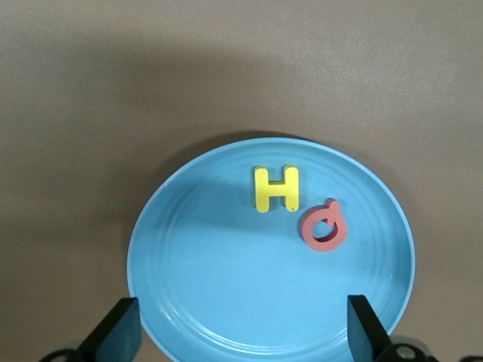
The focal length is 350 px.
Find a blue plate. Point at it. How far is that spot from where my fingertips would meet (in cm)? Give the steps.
Where the fingertips would meet: at (244, 300), depth ~ 16.4 cm
Blue plate: at (244, 305), depth ~ 26.7 cm
Ahead = object depth - fingertip depth = 26.7 - 16.4 = 10.3 cm
Right of the fingertips ~ -0.7 cm
Down from the fingertips ~ 4.1 cm
Distance = sqrt(ahead**2 + right**2 + down**2) = sqrt(10.3**2 + (-0.7)**2 + 4.1**2) = 11.1 cm
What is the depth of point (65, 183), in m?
0.243
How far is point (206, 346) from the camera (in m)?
0.266
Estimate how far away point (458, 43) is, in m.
0.229
